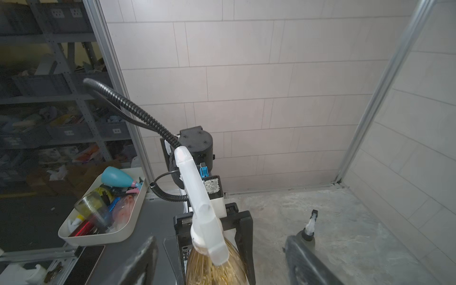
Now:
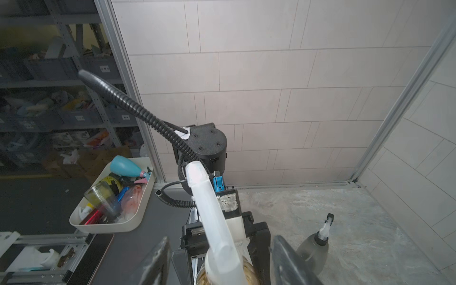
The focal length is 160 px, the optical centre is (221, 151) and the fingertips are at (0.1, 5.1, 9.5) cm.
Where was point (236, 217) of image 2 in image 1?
[218, 198]
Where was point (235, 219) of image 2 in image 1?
[217, 199]
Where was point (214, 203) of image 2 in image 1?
[197, 174]
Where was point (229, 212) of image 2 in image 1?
[212, 194]
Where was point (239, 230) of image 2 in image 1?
[221, 209]
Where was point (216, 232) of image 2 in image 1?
[198, 194]
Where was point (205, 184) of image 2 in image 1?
[189, 162]
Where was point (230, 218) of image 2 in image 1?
[213, 198]
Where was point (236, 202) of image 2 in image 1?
[218, 185]
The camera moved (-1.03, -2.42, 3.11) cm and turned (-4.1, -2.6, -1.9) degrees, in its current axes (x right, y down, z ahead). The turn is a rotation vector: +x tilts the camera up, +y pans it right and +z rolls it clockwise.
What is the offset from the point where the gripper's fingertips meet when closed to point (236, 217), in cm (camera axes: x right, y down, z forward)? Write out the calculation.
Same point in image 1: (218, 198)
Lens distortion: small
With the camera's turn undone = (218, 198) rotated by (4.1, 2.6, 1.9) degrees = (224, 186)
Disparity in y = 186 − 217 = -31 px
Pixels from centre = 186 − 151 = 35 px
Depth = (focal length × move down − pixels from centre × move ahead) / disparity = (160 × (-2.42) − 35 × 3.11) / (-31) = (-387.2 − 108.85) / (-31) = -496.05 / (-31) = 16.0 cm
Right of the camera ≈ 1.6 cm
Down from the camera ≈ 6.2 cm
Offset = (right, down, depth) − fingertips = (1.6, 6.2, 16.0) − (0.1, 5.1, 9.5) = (1.5, 1.1, 6.5) cm
If I closed now, would that point be between the fingertips? no
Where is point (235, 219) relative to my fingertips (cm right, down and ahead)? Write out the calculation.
Same point in image 1: (217, 199)
Lens distortion: small
With the camera's turn undone = (217, 199) rotated by (4.1, 2.6, 1.9) degrees = (223, 187)
Disparity in y = 187 − 219 = -32 px
Pixels from centre = 187 − 151 = 36 px
Depth = (focal length × move down − pixels from centre × move ahead) / disparity = (160 × (-2.42) − 36 × 3.11) / (-32) = (-387.2 − 111.96) / (-32) = -499.16 / (-32) = 15.6 cm
Right of the camera ≈ 1.4 cm
Down from the camera ≈ 6.2 cm
Offset = (right, down, depth) − fingertips = (1.4, 6.2, 15.6) − (0.1, 5.1, 9.5) = (1.3, 1.1, 6.1) cm
If I closed now, would that point be between the fingertips? no
